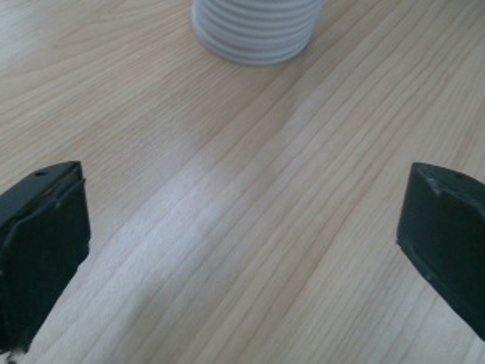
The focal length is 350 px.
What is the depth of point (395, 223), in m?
0.162
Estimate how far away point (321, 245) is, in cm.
15.4
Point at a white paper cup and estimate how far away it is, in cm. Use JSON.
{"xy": [252, 23], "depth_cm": 17.2}
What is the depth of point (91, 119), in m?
0.174
